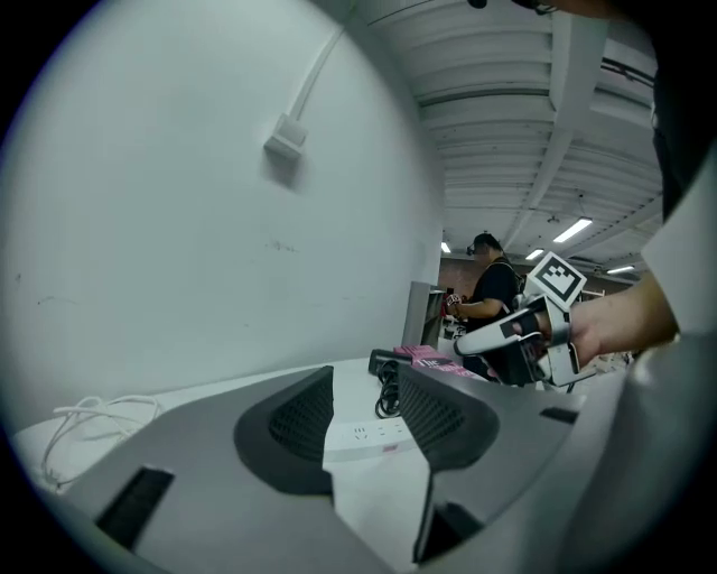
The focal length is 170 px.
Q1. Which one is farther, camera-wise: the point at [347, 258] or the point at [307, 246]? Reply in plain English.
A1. In terms of distance to the camera, between the point at [347, 258] and the point at [307, 246] the larger belongs to the point at [347, 258].

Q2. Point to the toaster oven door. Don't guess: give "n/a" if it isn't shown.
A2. n/a

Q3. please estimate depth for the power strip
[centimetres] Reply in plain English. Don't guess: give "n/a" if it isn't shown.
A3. The z-distance from the camera to the power strip is 21.6 cm.

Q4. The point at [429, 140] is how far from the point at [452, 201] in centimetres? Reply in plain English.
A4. The 3D distance between the point at [452, 201] and the point at [429, 140] comes to 170.3 cm.

